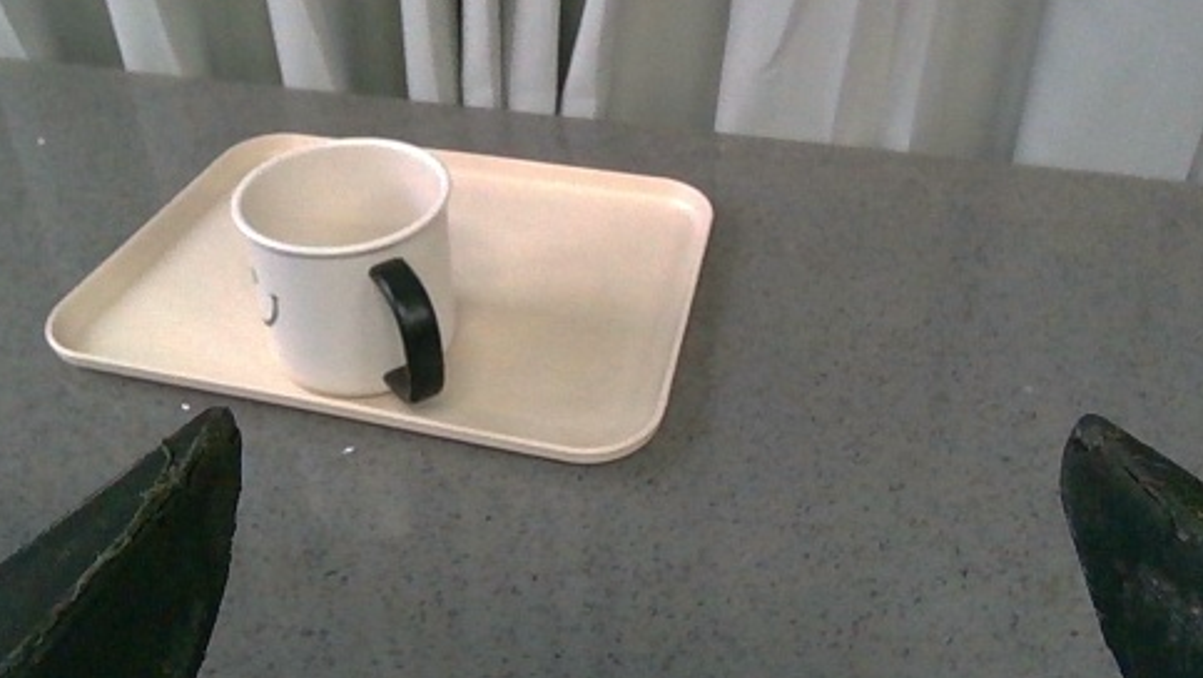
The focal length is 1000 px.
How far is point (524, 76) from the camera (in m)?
0.69
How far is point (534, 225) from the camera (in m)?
0.58
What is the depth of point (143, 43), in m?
0.75
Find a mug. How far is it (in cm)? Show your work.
Position in the image: (339, 220)
Edges: (338, 141), (351, 395)
Size in pixels = sqrt((351 - 338)^2 + (395 - 141)^2) = 254 px
Actual size: about 12.0 cm
Depth = focal length * actual size / size in pixels = 1000 * 12.0 / 254 = 47.2 cm
